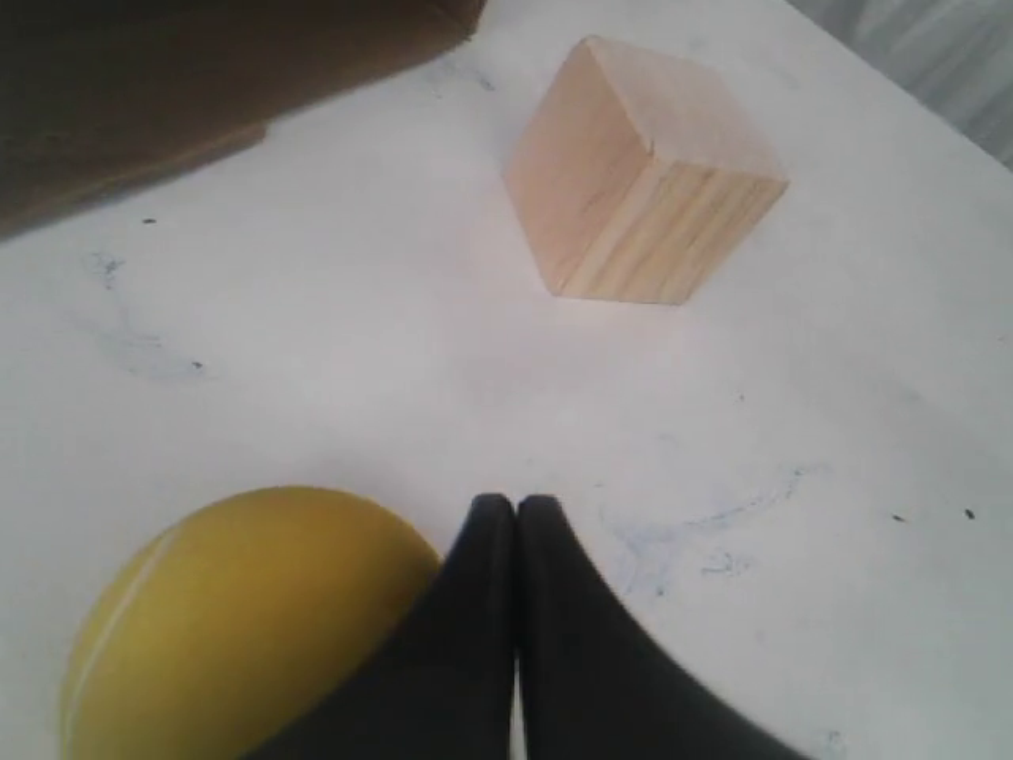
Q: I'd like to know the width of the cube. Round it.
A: 9 cm
